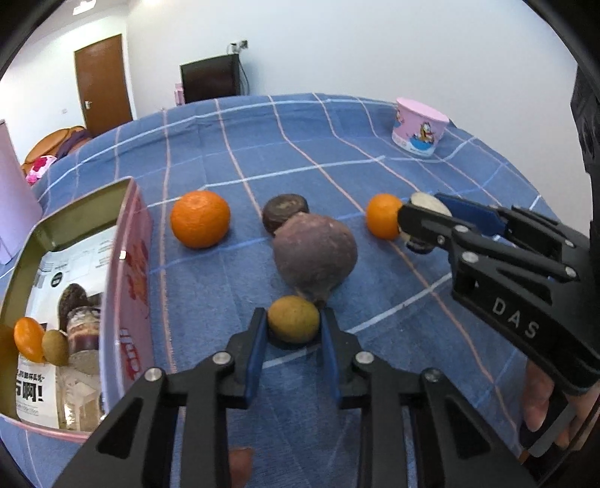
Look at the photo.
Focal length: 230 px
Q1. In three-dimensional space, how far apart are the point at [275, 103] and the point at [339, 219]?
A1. 10.2 inches

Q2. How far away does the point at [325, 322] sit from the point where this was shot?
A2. 4.2 inches

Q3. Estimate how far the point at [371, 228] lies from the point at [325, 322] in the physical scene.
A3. 3.9 inches

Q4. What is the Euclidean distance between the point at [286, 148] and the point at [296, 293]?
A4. 8.9 inches

